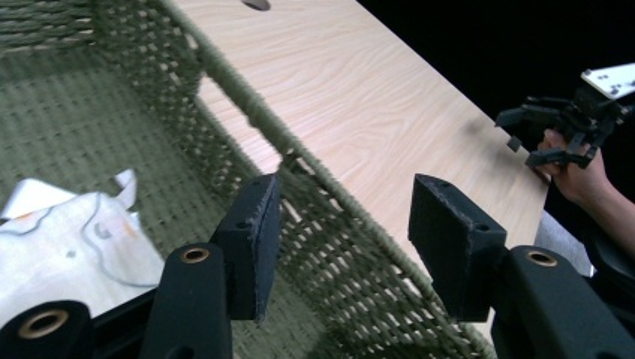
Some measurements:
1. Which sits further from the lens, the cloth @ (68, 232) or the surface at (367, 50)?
The surface at (367, 50) is the farther one.
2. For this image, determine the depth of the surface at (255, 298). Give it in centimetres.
Depth: 7.5 cm.
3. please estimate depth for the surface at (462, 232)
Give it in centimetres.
Approximately 7.5 cm.
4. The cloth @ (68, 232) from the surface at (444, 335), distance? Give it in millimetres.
The distance is about 220 mm.
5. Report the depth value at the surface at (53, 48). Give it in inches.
11.0 in, roughly.
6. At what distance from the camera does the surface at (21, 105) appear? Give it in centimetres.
The camera is 24.2 cm from the surface at (21, 105).
